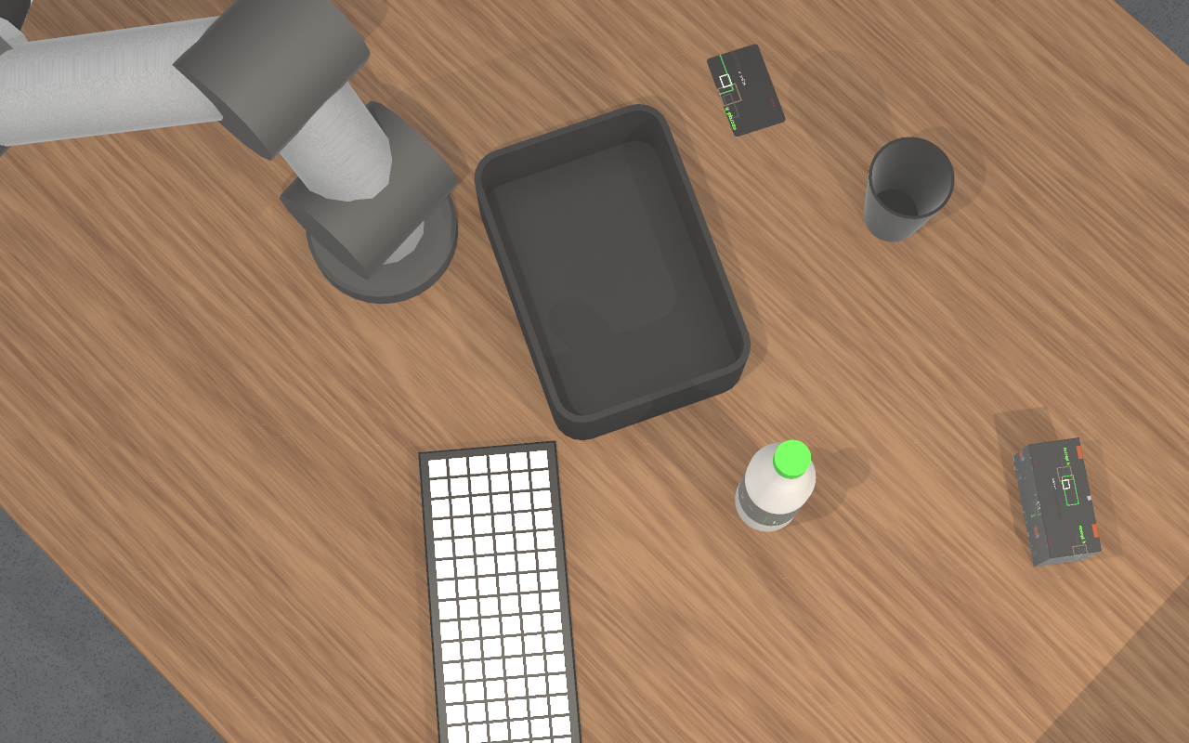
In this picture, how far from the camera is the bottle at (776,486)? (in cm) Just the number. 163
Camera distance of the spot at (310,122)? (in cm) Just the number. 158
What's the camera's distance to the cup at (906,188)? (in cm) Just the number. 185
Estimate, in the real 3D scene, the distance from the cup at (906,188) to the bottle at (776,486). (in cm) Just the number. 39
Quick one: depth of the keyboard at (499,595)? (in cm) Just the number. 177
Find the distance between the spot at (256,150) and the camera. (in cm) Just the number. 159
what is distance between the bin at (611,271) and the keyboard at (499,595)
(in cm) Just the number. 33
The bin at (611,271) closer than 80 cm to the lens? no
